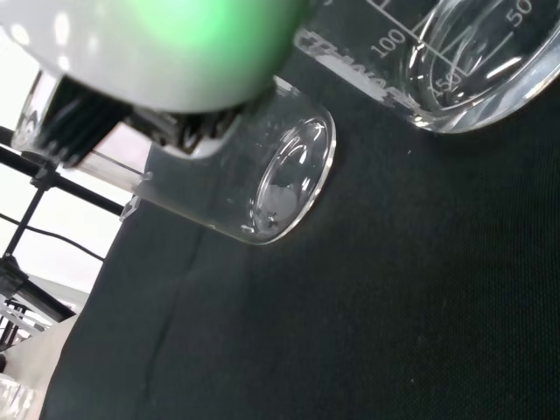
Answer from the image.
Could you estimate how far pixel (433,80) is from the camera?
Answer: 5.3 inches.
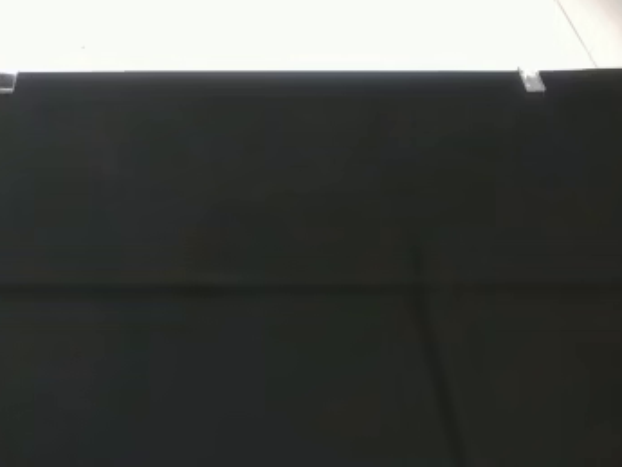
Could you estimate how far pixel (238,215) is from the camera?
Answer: 34.1 inches.
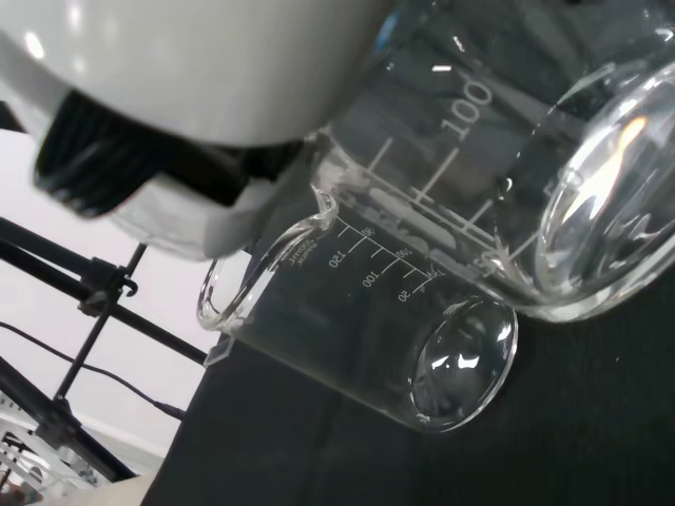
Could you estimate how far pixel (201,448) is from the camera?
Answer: 17.0 inches.
